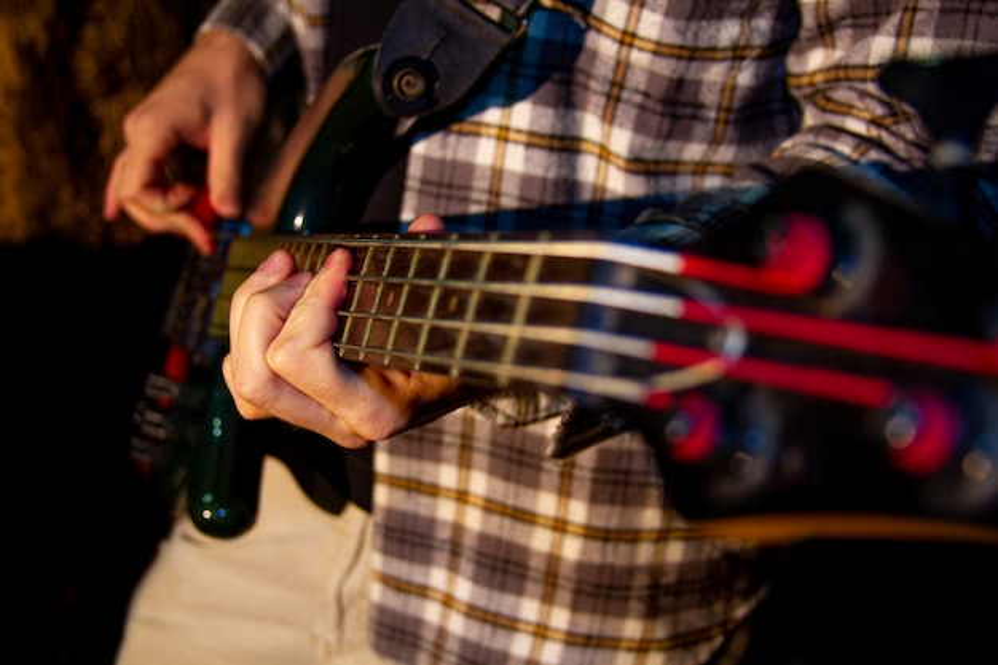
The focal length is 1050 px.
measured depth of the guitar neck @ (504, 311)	21.9 inches
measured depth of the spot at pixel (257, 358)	25.9 inches
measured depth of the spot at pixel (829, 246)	19.0 inches
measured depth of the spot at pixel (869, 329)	18.5 inches
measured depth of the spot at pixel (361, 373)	26.6 inches
